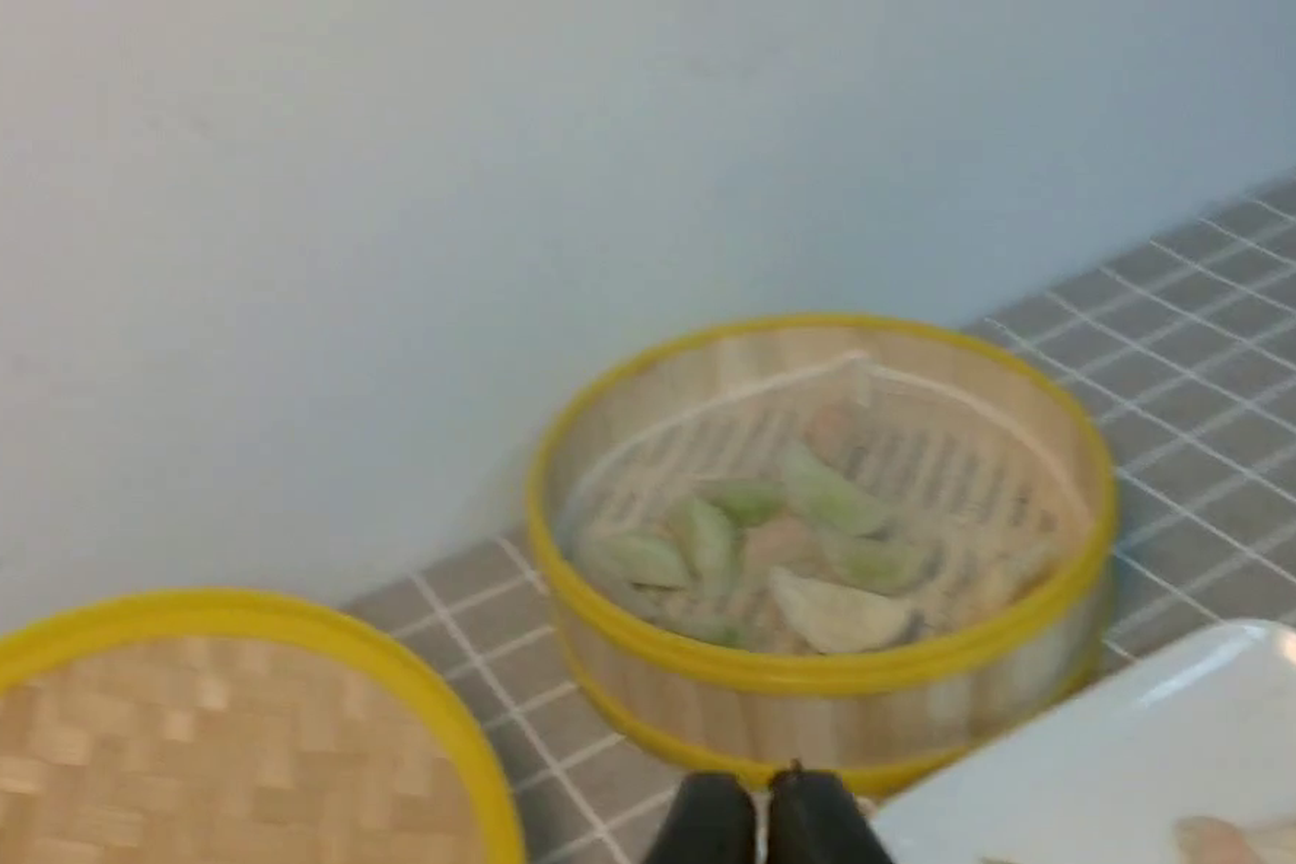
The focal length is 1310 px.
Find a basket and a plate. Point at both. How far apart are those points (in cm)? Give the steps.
Basket: at (981, 453), depth: about 64.1 cm
Plate: at (1241, 730), depth: about 53.5 cm
Gap in the image plane: about 14.6 cm
Depth gap = 64.1 - 53.5 = 10.6 cm
Total distance = sqrt(gap in the image plane^2 + depth gap^2) = sqrt(14.6^2 + 10.6^2) = 18.0 cm
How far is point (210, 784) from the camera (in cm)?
50.1
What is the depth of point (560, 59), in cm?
56.4
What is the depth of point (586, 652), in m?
0.55
